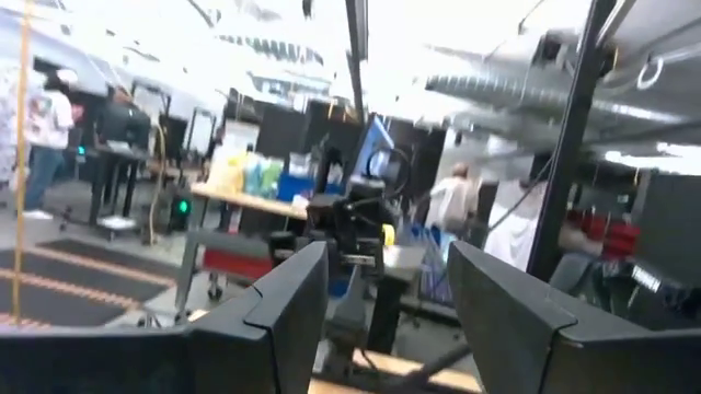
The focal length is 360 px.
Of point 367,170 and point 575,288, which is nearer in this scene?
point 367,170

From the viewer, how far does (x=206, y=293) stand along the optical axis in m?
3.042

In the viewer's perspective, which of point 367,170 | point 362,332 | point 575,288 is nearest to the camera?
point 362,332

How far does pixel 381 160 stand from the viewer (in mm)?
1672

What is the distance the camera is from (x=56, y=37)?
457.3cm

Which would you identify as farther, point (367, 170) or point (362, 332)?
point (367, 170)

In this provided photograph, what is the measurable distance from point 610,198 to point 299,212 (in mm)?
4576

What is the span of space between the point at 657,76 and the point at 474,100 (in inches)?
72.16

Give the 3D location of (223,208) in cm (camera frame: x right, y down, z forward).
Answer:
(-97.8, 6.0, 267.8)

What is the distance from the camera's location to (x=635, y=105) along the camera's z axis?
4.129 meters

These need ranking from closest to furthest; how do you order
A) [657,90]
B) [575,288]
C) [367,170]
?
[367,170] → [575,288] → [657,90]

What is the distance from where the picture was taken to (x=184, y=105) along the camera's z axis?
5.062 metres

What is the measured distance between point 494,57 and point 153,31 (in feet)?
14.596

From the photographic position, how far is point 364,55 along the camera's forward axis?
3373 millimetres

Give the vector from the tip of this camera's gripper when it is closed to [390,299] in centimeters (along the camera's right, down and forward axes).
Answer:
(12.3, 33.7, 116.8)

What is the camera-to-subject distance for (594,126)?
4475 mm

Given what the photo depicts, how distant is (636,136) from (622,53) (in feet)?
3.965

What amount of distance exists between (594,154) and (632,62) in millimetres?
1295

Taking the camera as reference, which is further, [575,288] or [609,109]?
[609,109]

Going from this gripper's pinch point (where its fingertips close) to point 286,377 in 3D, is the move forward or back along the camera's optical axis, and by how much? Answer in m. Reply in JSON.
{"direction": "back", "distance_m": 0.042}

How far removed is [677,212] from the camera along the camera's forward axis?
174.0 cm

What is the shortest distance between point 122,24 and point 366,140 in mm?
5055

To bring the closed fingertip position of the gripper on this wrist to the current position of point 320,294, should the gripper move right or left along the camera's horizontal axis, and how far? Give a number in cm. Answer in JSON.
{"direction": "left", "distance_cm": 1.9}

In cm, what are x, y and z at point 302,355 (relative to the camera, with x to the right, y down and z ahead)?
(-1.1, 3.5, 7.9)

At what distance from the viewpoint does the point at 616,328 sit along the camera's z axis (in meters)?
0.058

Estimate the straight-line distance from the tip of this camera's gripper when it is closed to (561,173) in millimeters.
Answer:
749

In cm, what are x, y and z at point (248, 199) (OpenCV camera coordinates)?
(-69.9, -0.6, 235.4)
